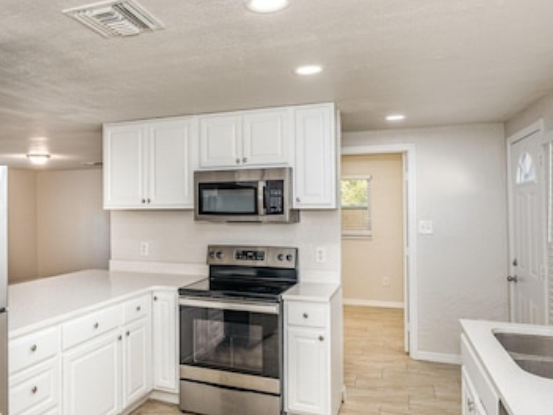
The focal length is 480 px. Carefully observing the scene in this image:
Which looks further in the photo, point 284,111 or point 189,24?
point 284,111

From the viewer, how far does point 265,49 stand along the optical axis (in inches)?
90.8

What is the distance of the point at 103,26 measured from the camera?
1.87m

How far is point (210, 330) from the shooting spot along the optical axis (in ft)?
10.8

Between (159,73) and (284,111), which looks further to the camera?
(284,111)

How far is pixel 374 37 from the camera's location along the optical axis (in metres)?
2.23

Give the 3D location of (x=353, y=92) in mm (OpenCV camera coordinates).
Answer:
(467, -736, 3214)

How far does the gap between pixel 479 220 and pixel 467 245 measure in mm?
248

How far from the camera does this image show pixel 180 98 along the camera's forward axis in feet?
10.3

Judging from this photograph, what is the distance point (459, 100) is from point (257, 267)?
1863 millimetres

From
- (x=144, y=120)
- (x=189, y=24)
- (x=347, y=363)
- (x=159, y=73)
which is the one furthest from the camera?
(x=347, y=363)

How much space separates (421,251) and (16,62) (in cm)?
383

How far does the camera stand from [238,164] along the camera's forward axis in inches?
142

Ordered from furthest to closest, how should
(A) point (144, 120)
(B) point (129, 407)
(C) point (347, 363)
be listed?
(C) point (347, 363)
(A) point (144, 120)
(B) point (129, 407)

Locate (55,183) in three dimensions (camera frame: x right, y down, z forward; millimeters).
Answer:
(-3988, -434, 8077)

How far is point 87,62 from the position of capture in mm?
2296

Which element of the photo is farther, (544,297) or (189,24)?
(544,297)

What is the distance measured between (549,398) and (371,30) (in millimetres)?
1501

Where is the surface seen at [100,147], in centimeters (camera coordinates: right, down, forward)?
(-208, -71, 535)

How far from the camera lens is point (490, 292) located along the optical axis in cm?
463

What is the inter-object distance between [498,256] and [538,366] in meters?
2.76

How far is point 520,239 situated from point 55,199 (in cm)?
706

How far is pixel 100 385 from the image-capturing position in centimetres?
276
